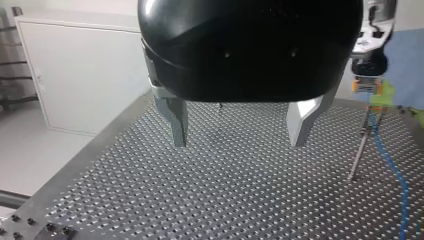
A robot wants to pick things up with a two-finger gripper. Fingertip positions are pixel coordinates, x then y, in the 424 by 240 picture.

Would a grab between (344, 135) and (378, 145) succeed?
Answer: No

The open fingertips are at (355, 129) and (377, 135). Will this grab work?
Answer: Yes

